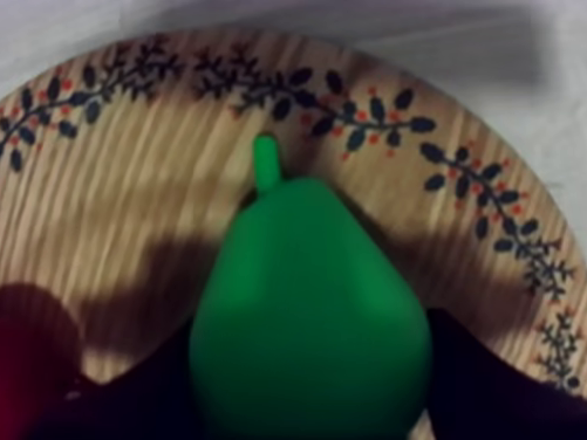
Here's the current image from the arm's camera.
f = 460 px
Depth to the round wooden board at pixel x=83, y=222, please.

13.8 cm

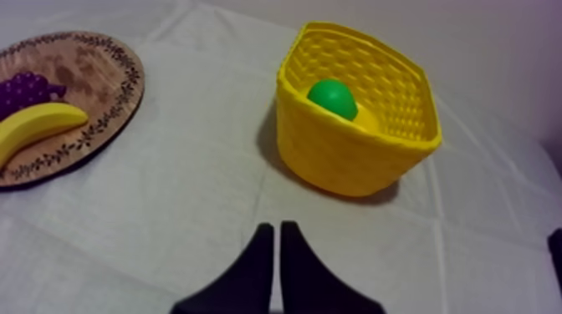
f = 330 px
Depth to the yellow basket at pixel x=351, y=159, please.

29.8 cm

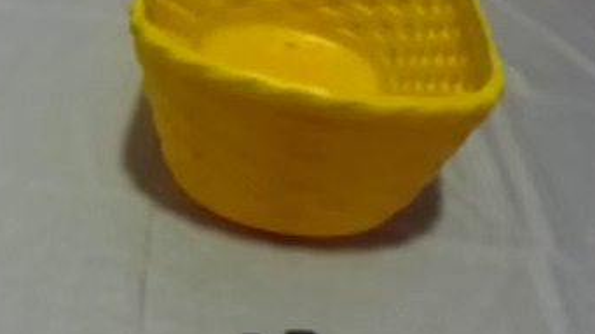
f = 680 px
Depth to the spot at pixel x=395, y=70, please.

44.7 cm

